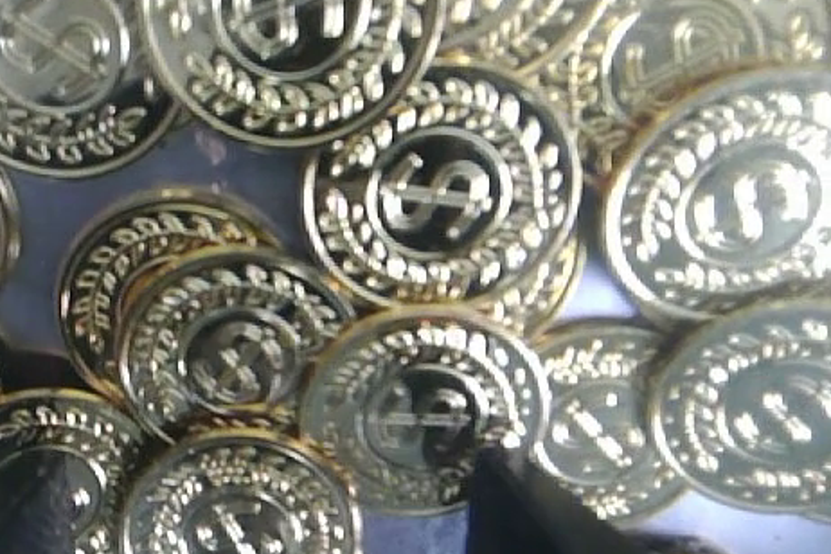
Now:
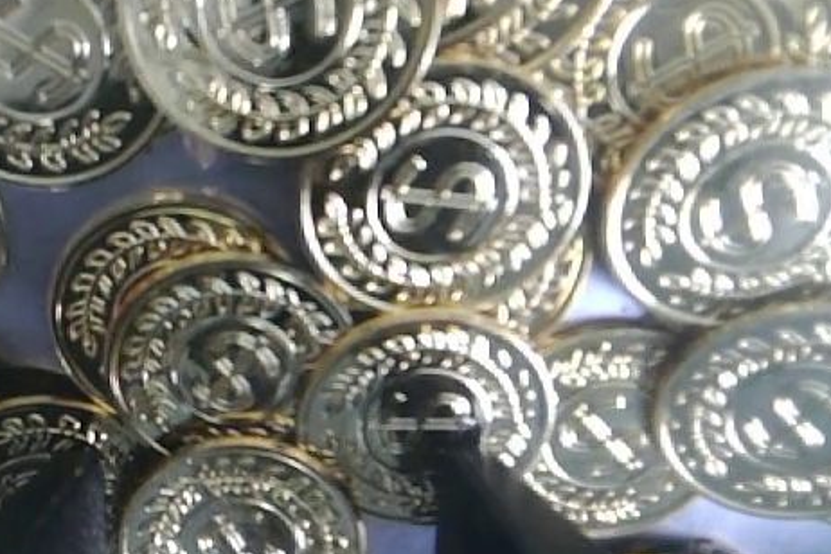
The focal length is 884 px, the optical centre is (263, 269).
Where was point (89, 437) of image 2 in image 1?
[94, 429]
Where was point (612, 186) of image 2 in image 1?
[611, 182]
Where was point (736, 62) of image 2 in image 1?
[724, 66]
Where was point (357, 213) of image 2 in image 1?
[356, 209]
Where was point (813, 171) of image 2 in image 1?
[804, 170]
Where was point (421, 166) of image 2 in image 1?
[418, 164]
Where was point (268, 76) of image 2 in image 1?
[274, 69]
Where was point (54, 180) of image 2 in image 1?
[70, 172]
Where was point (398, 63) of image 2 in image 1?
[396, 69]
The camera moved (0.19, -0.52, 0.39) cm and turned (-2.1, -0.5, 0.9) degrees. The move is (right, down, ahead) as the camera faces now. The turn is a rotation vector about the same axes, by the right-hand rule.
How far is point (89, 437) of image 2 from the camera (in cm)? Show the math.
Same point in image 1: (94, 429)
Lens distortion: small
Corrected for the turn = (94, 429) rotated by (2.1, 0.5, -0.9) degrees = (105, 398)
Parallax in y = 398 - 437 = -39 px
Pixels from centre = 398 - 269 = 129 px
Depth = (focal length · move down - pixels from centre · move ahead) / parallax = (884 · (-0.52) - 129 · 0.39) / (-39) = (-459.68 - 50.31) / (-39) = -509.99 / (-39) = 13.1 cm
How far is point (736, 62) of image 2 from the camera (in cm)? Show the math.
Same point in image 1: (724, 66)
Lens distortion: small
Corrected for the turn = (724, 66) rotated by (2.1, 0.5, -0.9) degrees = (735, 23)
Parallax in y = 23 - 62 = -39 px
Pixels from centre = 23 - 269 = -246 px
Depth = (focal length · move down - pixels from centre · move ahead) / parallax = (884 · (-0.52) - (-246) · 0.39) / (-39) = (-459.68 - (-95.94)) / (-39) = -363.74 / (-39) = 9.3 cm
